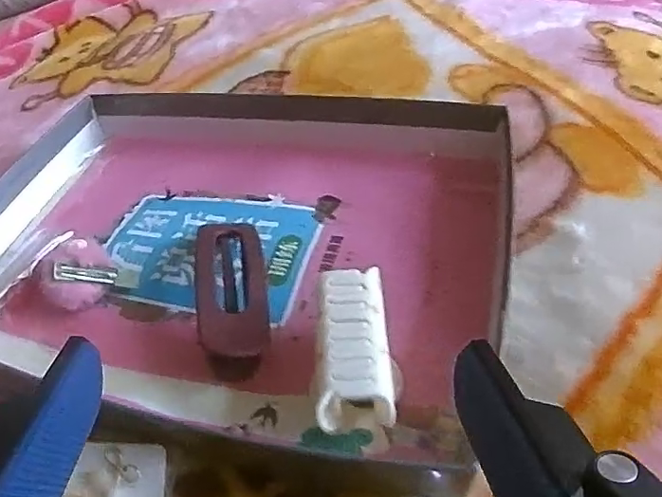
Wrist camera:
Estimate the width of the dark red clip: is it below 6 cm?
Yep.
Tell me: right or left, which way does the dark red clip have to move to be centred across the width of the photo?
Right.
